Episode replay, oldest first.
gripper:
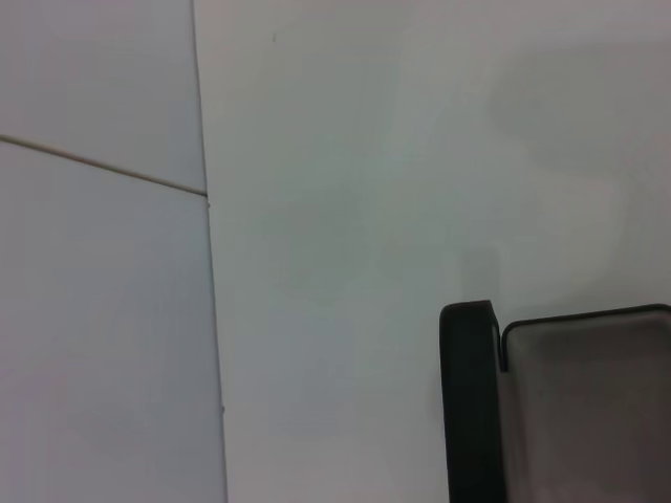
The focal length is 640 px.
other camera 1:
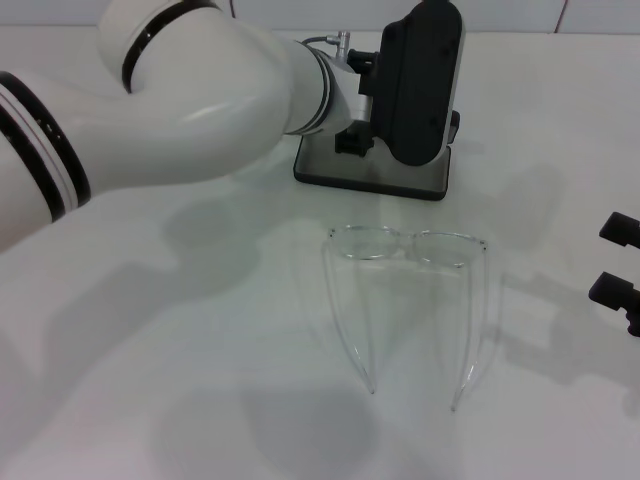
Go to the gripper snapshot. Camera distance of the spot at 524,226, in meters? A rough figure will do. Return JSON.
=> {"value_m": 0.26}
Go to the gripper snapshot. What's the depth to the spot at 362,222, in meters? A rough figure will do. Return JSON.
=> {"value_m": 0.32}
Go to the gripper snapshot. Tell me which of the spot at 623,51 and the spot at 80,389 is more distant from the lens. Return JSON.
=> {"value": "spot at 80,389"}
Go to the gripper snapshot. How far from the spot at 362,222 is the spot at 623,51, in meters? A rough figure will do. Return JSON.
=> {"value_m": 0.14}
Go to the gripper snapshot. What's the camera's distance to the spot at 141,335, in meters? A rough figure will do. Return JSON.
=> {"value_m": 0.34}
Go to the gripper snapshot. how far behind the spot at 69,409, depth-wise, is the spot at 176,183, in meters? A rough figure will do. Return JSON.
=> {"value_m": 0.09}
